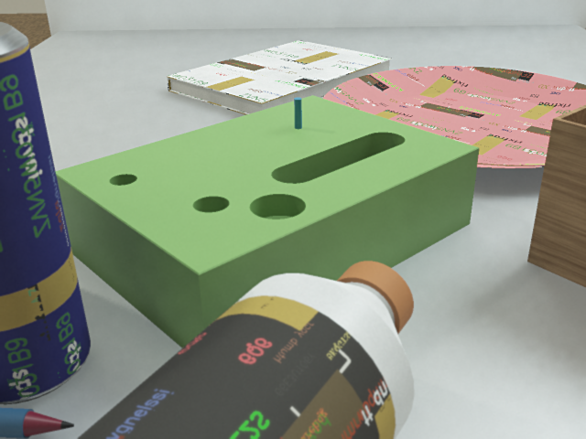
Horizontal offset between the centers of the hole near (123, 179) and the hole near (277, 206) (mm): 82
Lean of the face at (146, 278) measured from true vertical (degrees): 0
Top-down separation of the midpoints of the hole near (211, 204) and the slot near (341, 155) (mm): 82
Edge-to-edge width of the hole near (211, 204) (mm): 16
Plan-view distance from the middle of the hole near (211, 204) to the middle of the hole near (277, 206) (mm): 30
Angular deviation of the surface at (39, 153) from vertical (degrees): 0
